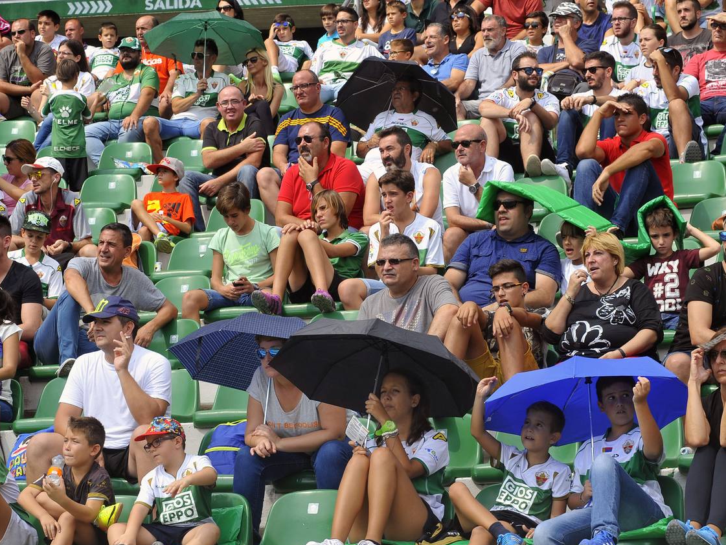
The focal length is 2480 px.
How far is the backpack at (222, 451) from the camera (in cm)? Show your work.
Edges: (241, 420), (223, 475)
Real size ≈ 26.3 cm
Size in pixels = √((241 − 223)² + (475 − 420)²) = 58 px
Distance = focal length × real size / size in pixels = 2480 × 26.3 / 58 = 1124.6 cm
